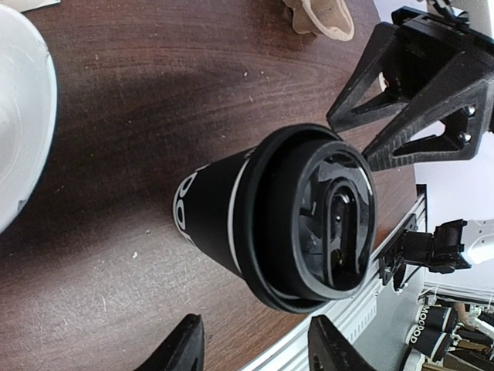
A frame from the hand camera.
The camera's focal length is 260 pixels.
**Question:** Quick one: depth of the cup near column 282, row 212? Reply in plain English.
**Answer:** That's 0.089 m.

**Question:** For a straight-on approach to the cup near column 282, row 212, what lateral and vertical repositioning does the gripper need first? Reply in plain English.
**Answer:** The offset is 0.008 m right and 0.044 m up.

